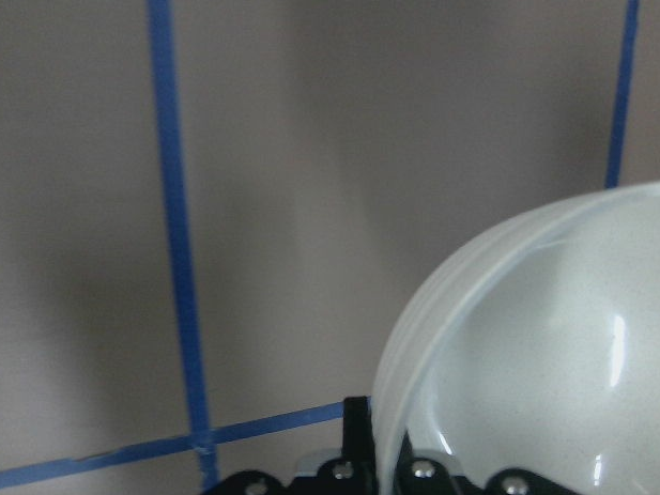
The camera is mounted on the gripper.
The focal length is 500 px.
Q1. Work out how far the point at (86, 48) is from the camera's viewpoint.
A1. 20.6 cm

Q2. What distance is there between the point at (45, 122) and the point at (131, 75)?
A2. 4.1 cm

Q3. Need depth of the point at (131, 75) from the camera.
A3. 21.2 cm

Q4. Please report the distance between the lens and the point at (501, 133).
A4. 26.3 cm

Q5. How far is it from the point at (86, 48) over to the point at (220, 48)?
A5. 5.5 cm

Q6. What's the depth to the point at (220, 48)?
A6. 21.9 cm

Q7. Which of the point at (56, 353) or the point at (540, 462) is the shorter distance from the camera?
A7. the point at (540, 462)

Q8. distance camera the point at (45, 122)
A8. 20.8 cm

